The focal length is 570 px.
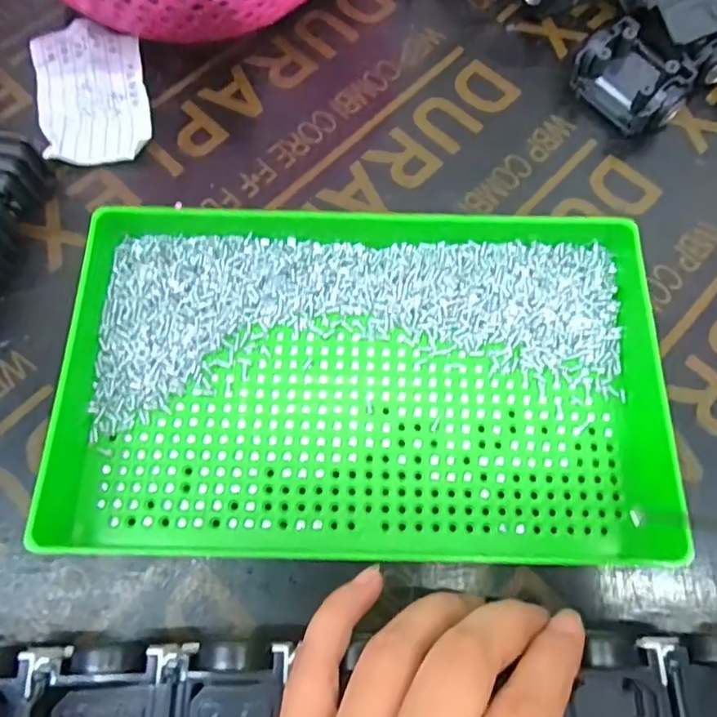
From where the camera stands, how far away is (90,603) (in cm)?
23.6

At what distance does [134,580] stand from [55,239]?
0.582ft

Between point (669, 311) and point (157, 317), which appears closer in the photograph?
point (157, 317)

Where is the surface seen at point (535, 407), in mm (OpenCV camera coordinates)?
(79, 22, 256)

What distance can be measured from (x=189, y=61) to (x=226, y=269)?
0.497 feet

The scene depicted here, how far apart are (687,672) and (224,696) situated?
0.512 ft

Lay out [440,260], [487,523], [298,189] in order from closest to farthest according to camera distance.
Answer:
[487,523]
[440,260]
[298,189]

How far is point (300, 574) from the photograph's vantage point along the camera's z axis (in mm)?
243

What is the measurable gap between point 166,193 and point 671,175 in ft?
0.908

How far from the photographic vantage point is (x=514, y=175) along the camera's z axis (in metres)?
0.314

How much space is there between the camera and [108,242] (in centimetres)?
25.7

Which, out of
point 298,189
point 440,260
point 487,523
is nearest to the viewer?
point 487,523

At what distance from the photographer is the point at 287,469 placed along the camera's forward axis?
9.63 inches

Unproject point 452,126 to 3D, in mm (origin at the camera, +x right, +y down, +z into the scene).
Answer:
(53, -131, 324)

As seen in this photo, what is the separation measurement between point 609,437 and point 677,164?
0.562 feet

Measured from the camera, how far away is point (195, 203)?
305 millimetres

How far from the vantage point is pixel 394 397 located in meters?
0.256

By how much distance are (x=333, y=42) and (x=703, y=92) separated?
22.1 cm

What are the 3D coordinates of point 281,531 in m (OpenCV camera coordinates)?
(-0.032, 0.071, 0.237)

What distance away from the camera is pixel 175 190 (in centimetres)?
30.8

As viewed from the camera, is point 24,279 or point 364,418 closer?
point 364,418

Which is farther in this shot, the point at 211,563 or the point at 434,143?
the point at 434,143

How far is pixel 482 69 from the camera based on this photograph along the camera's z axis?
33.9 centimetres
